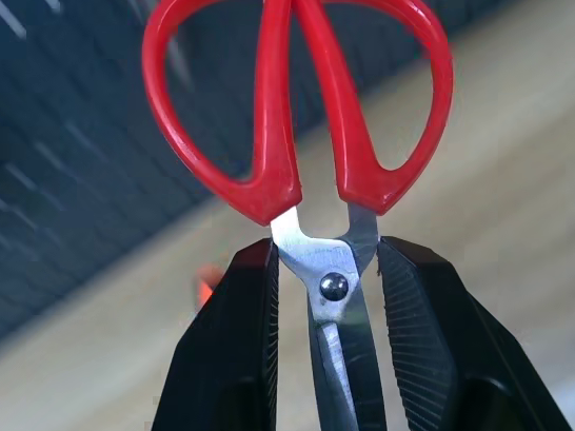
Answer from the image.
Checking: how far is the scissors at column 274, row 116 from my camera right now?
(A) 4.8 centimetres
(B) 35.9 centimetres
(C) 9.4 centimetres
(D) 18.4 centimetres
C
Which is the more distant of the surface at column 423, row 287 and the surface at column 4, row 126?
(A) the surface at column 423, row 287
(B) the surface at column 4, row 126
B
how far is the surface at column 4, row 126 from the scissors at column 274, row 116 in real life
(A) 16.6 centimetres
(B) 50.8 centimetres
(C) 35.0 centimetres
(D) 24.1 centimetres
D
the depth at the surface at column 552, row 251?
(A) 20.9 centimetres
(B) 44.5 centimetres
(C) 9.8 centimetres
(D) 4.6 centimetres
A
